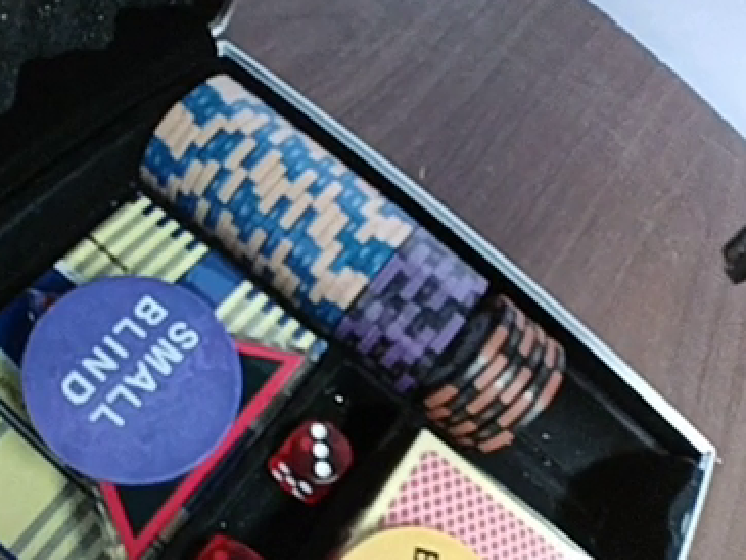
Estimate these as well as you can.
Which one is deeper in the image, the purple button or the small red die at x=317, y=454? the small red die
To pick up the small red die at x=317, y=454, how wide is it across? 2.0 centimeters
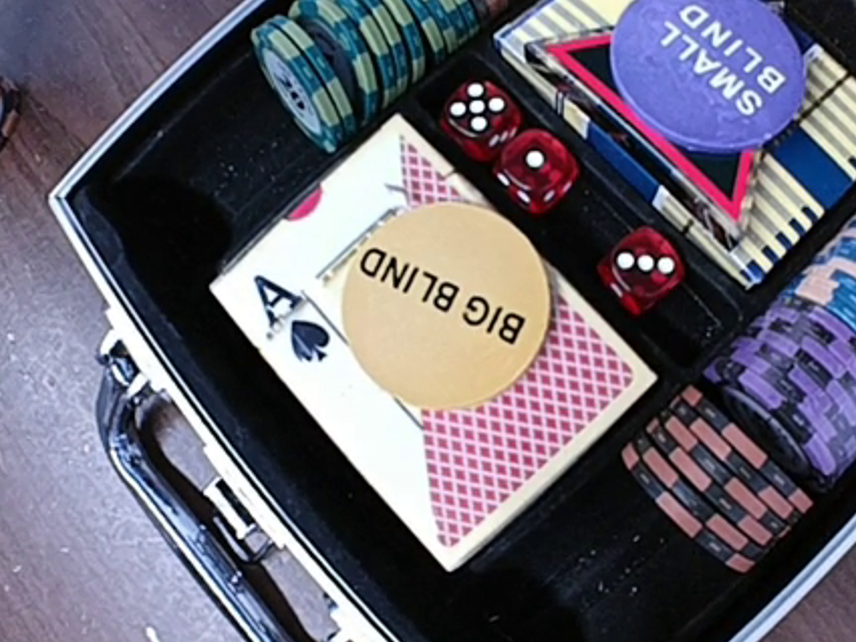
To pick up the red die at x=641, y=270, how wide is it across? 1.8 centimeters
